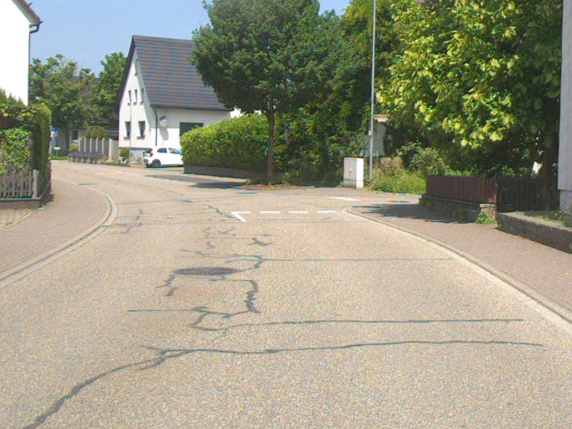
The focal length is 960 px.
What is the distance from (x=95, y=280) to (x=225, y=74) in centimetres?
2600

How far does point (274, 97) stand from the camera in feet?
120

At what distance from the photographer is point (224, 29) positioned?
36690 mm

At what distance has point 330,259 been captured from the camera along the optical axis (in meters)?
14.4

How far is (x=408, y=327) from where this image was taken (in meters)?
8.76

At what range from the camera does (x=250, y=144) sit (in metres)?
48.7

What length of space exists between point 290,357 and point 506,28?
43.4ft

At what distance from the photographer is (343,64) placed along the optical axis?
3714 cm

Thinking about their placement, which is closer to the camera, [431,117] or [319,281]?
[319,281]

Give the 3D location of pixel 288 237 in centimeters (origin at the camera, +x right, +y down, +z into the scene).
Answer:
(7, 40, 1843)

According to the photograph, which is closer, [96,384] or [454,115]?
[96,384]

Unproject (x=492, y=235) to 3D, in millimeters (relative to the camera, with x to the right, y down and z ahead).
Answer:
(3819, 388, 17585)

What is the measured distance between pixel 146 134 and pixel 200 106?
458 centimetres

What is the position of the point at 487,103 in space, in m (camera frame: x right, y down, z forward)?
(4.12, -2.15, 19.31)

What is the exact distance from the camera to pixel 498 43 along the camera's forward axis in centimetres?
1998

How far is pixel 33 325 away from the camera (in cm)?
917

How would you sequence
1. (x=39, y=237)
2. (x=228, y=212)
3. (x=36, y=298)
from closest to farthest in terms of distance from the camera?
(x=36, y=298), (x=39, y=237), (x=228, y=212)

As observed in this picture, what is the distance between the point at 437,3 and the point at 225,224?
788 cm

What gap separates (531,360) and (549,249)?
7.96 m

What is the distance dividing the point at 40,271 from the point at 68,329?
15.7 ft

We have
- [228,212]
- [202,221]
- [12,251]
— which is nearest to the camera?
[12,251]

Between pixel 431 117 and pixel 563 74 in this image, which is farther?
pixel 431 117

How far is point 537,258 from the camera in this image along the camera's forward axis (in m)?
13.8
